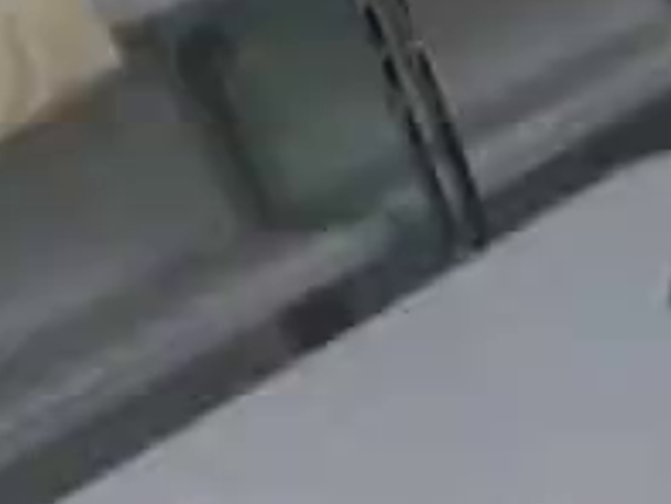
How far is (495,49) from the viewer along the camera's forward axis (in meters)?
1.908

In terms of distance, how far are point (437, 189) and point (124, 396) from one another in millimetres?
419

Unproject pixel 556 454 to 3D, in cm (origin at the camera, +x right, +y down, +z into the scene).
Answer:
(8.4, 7.8, 43.1)

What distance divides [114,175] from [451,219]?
1.745 feet

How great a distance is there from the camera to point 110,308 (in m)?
1.450

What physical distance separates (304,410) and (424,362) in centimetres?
6.8

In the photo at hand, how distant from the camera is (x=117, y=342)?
127.7cm

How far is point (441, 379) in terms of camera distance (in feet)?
1.833

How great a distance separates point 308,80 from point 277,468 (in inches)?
43.93

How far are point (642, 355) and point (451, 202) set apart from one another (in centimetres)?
80.1

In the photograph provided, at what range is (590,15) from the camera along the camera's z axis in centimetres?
202.4

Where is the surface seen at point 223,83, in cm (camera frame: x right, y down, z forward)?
(-16.0, -23.8, 159.7)

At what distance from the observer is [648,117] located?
2.000 metres

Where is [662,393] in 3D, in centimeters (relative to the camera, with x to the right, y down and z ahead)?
(12.9, 5.6, 44.8)

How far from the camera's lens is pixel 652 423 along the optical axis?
42.5cm

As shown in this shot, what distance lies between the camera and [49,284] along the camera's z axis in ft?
5.010

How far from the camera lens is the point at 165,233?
1.611 meters

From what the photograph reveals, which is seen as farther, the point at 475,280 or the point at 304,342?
the point at 304,342

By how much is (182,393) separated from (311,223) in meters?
0.309
